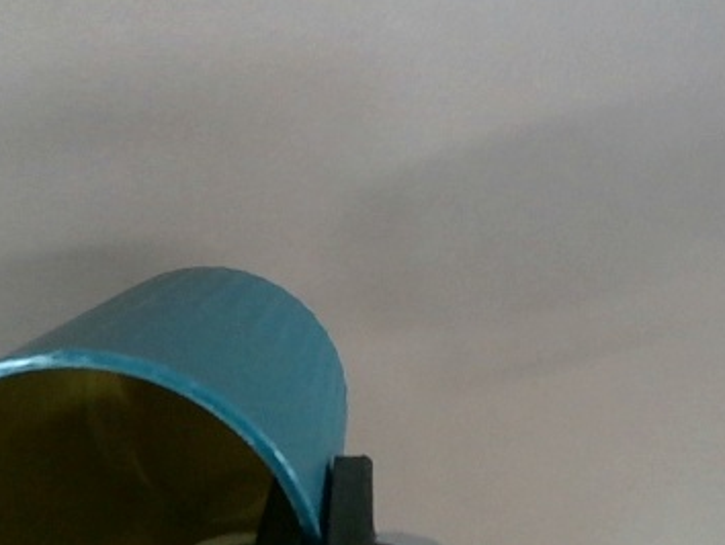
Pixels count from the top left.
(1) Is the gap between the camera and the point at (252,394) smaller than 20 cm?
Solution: Yes.
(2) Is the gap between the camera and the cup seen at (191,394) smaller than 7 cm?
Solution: No.
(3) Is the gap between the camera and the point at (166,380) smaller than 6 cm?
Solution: No.
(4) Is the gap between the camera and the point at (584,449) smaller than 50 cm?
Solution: Yes.
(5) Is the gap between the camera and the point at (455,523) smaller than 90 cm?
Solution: Yes.
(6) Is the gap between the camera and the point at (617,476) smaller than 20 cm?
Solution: No.
